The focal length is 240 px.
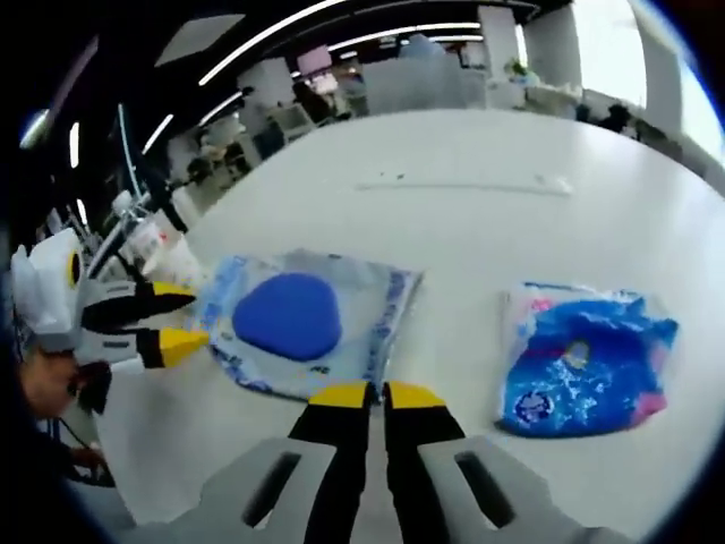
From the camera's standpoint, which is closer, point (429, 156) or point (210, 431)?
point (210, 431)

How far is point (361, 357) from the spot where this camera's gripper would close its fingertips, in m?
0.027

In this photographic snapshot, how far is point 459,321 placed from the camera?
157mm

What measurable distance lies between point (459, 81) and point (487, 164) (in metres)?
0.804

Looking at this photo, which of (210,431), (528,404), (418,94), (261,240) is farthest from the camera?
(418,94)

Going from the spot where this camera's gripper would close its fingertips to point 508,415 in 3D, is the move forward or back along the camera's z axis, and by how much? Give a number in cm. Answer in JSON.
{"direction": "back", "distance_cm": 3.3}

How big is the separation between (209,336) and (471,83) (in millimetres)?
2112

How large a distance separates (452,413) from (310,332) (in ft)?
0.360

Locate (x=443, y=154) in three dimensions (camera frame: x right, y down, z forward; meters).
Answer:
(0.117, -0.201, 0.351)

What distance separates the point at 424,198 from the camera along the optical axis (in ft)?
0.882

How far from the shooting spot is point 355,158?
16.94 inches

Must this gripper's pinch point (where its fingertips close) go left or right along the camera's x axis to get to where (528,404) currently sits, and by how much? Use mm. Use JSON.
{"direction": "right", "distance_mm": 71}

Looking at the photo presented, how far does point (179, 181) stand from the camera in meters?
3.893

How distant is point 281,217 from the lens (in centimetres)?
33.2

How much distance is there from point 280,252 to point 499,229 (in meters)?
0.238

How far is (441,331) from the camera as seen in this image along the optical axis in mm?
155

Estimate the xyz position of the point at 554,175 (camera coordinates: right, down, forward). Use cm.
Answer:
(26.3, -14.7, 25.2)

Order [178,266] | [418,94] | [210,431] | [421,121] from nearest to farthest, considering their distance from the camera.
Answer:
[210,431]
[178,266]
[421,121]
[418,94]

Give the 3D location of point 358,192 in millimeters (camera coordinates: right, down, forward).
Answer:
(-20, -116, 318)

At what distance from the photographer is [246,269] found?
0.236 metres

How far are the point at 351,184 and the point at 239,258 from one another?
7.73 inches

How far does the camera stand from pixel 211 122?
12.040 ft

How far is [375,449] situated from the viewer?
11.2cm

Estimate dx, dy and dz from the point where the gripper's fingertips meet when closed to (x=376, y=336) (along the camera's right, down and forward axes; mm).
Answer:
(-9, -17, 25)

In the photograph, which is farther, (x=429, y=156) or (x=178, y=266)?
(x=429, y=156)

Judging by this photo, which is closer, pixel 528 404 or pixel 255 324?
pixel 528 404

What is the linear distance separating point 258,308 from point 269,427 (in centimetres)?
10.2
